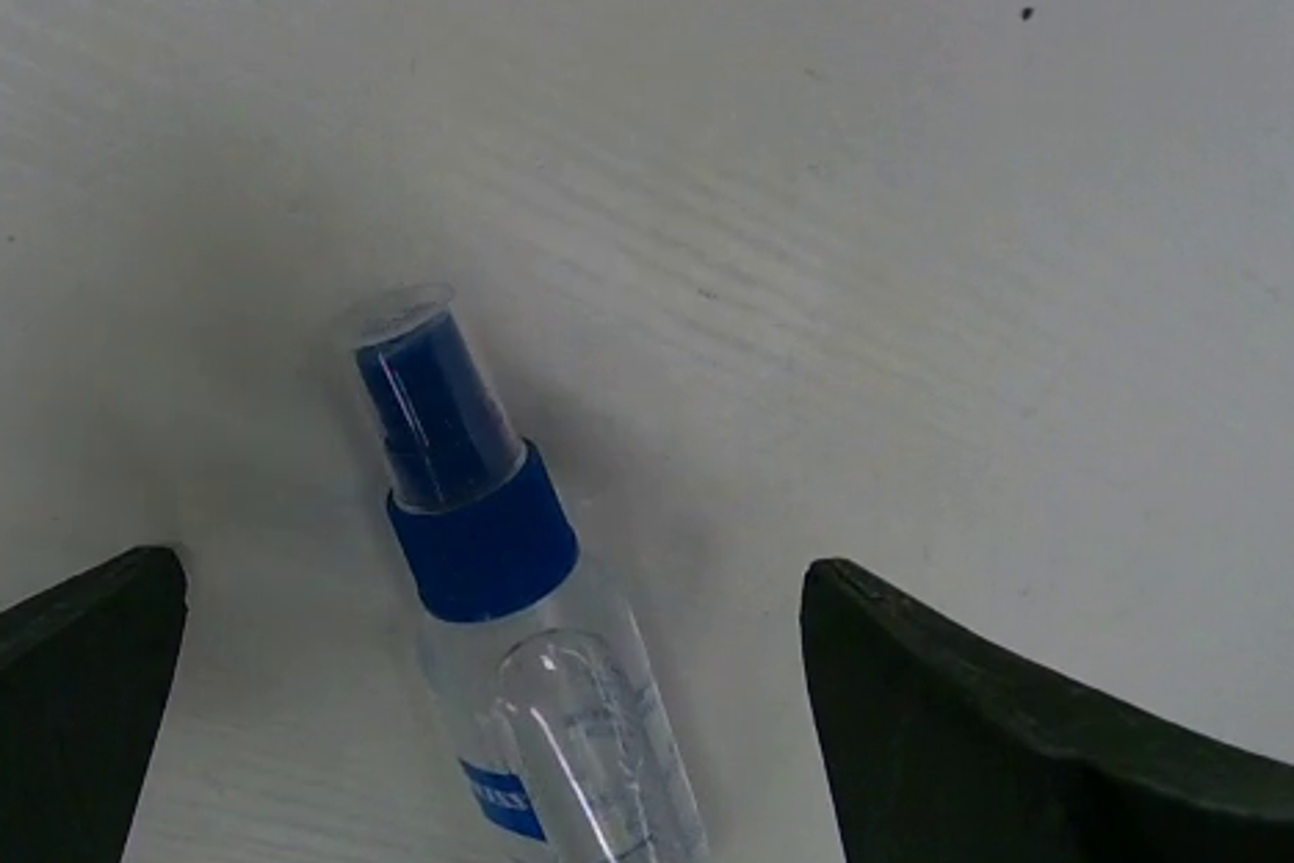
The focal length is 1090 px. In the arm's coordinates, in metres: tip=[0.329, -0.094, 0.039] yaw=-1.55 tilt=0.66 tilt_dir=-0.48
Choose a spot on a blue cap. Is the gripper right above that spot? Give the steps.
Blue cap: pixel (490, 540)
Where the gripper would land: (485, 573)
Gap right in the image ≈ -0.002 m
Gap up in the image ≈ 0.008 m
Image right, in the arm's axes = (cos(yaw), sin(yaw)) = (cos(-1.55), sin(-1.55)) = (0.021, -1.000)
Image up, in the arm's axes = (-sin(yaw), cos(yaw)) = (1.000, 0.021)
Move = gap right × image right + gap up × image up = -0.002 × (0.021, -1.000) + 0.008 × (1.000, 0.021) = (0.008, 0.002) m
New position = tip + move = (0.329, -0.094) + (0.008, 0.002) = (0.337, -0.092) m
Length of the move = √(0.008² + 0.002²) = 0.008 m
Lined up (within 0.02 m)? 0.008 < 0.02, so yes
